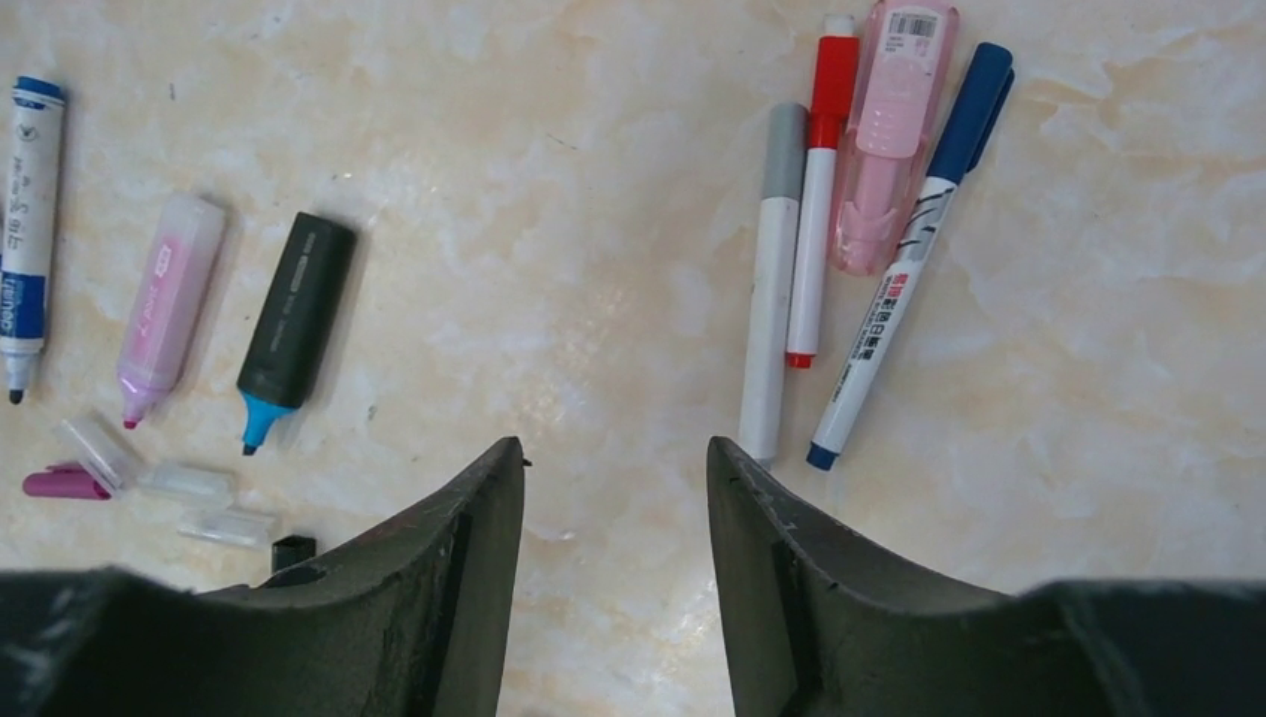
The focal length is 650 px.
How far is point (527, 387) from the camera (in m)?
0.243
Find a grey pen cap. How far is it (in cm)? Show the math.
Pixel: (789, 115)
Endpoints: (781, 196), (791, 101)
Size in pixels = √((791 - 781)² + (196 - 101)²) = 96 px
Physical size ≈ 3.1 cm
Distance = focal length · physical size / size in pixels = 650 · 3.1 / 96 = 21.0 cm
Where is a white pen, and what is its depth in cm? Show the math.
Pixel: (987, 82)
Endpoints: (824, 469), (1002, 48)
Size in pixels = √((1002 - 824)² + (469 - 48)²) = 457 px
Physical size ≈ 14.1 cm
Distance = focal length · physical size / size in pixels = 650 · 14.1 / 457 = 20.1 cm
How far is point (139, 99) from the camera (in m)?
0.267
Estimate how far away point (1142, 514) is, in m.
0.205
